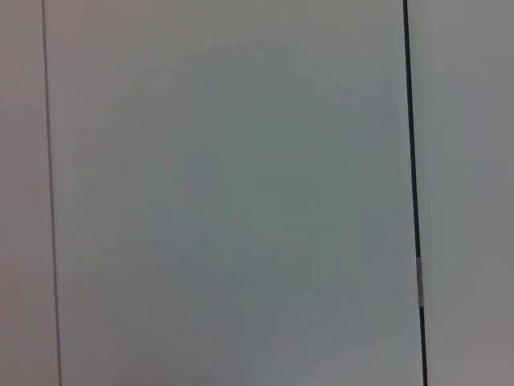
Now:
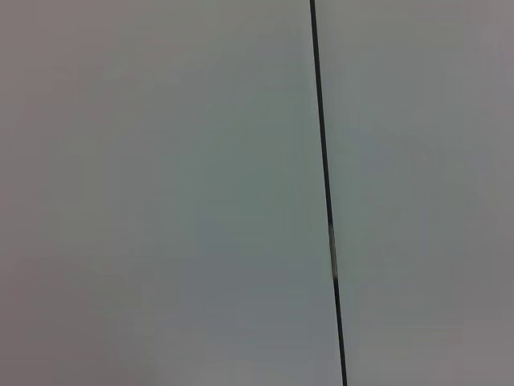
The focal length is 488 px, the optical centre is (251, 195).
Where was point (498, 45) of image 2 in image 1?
out of view
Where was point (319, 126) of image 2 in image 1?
[409, 168]
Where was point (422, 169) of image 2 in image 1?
[511, 213]
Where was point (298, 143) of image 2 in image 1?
[389, 183]
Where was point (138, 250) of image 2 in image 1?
[234, 273]
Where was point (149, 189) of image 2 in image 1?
[247, 218]
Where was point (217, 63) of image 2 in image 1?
[315, 108]
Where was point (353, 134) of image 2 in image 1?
[443, 177]
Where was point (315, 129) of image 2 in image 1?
[405, 170]
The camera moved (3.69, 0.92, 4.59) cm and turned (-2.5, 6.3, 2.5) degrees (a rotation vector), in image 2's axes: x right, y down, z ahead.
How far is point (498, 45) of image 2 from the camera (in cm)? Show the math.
Match in image 1: out of view, so can't triangulate
Depth by eye ~ 40.8 cm
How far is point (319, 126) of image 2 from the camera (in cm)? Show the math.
Match in image 1: (409, 168)
Lens distortion: small
Corrected for the turn = (409, 168) rotated by (2.5, -6.3, -2.5) degrees = (350, 142)
Parallax in x = 350 - 319 = 31 px
Pixels from centre = 350 - 251 = 99 px
Depth = (focal length * move right - pixels from centre * move ahead) / parallax = (488 * 3.69 - 99 * 4.59) / 31 = (1800.72 - 454.41) / 31 = 1346.31 / 31 = 43.4 cm
